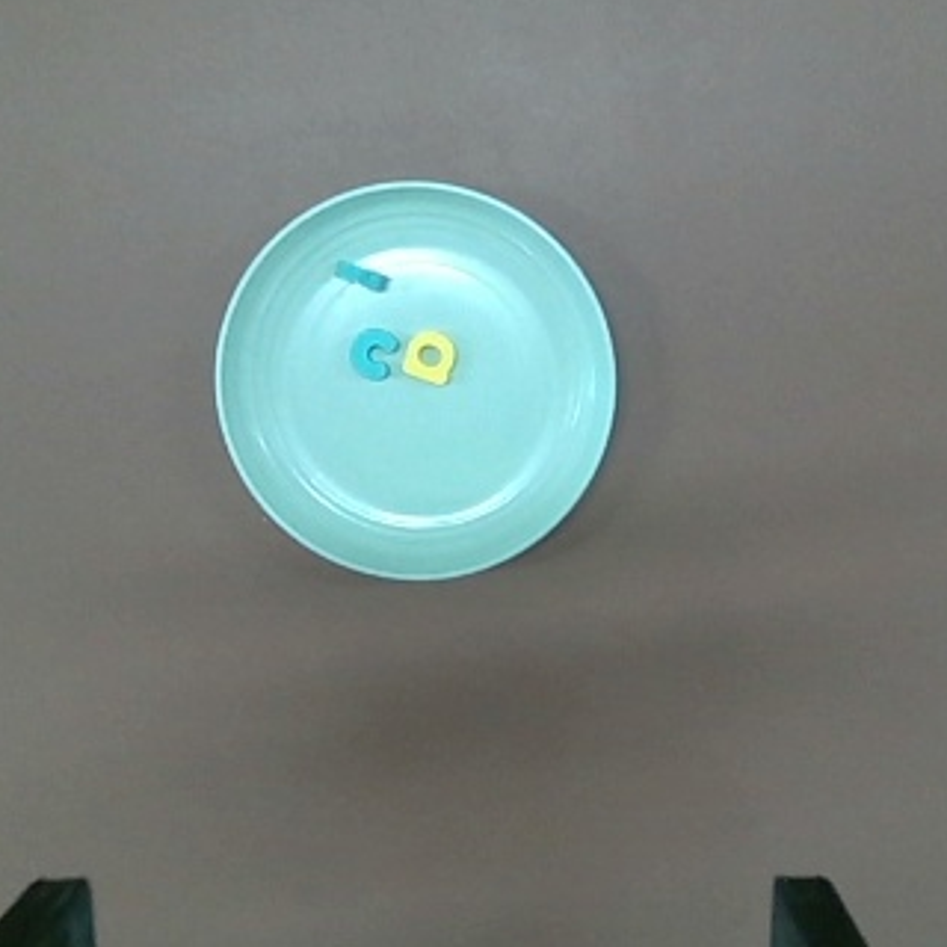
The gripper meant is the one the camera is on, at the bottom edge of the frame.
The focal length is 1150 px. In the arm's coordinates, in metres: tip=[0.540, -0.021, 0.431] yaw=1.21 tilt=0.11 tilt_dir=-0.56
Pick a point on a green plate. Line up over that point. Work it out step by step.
Green plate: at (531, 457)
Spot straight below the gripper: (507, 424)
Offset right in the image ≈ 0.012 m
Offset up in the image ≈ -0.017 m
Image right, in the arm's axes = (cos(yaw), sin(yaw)) = (cos(1.21), sin(1.21)) = (0.353, 0.936)
Image up, in the arm's axes = (-sin(yaw), cos(yaw)) = (-0.936, 0.353)
Move = offset right × image right + offset up × image up = 0.012 × (0.353, 0.936) + (-0.017) × (-0.936, 0.353) = (0.020, 0.005) m
New position = tip + move = (0.540, -0.021) + (0.020, 0.005) = (0.560, -0.016) m
Length of the move = √(0.020² + 0.005²) = 0.021 m
Lined up already (within 0.02 m)? 0.021 ≥ 0.02, so no
